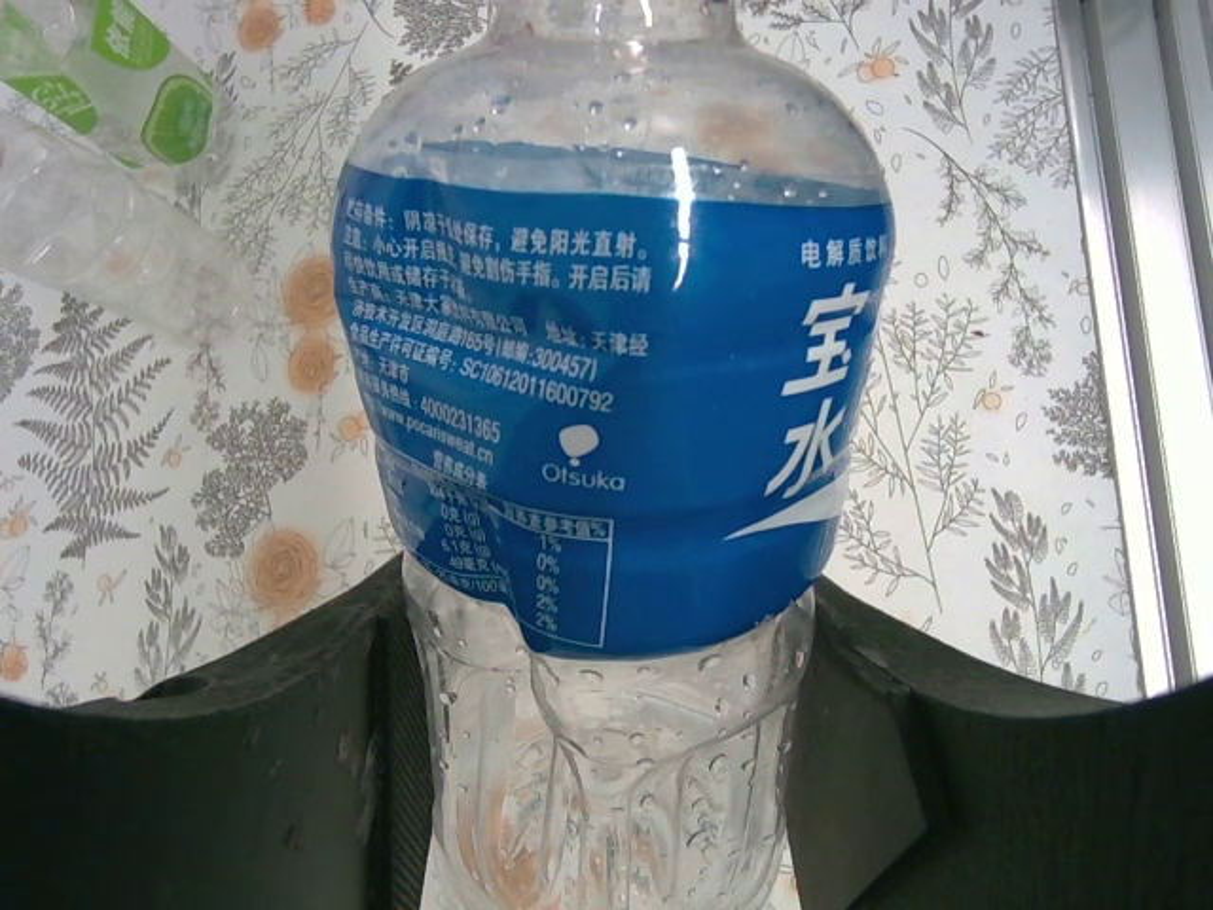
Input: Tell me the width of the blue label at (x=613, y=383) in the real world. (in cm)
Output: About 5.5 centimeters.
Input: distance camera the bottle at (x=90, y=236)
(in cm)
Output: Roughly 32.0 centimeters.
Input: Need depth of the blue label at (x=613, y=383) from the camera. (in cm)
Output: Roughly 6.5 centimeters from the viewpoint.
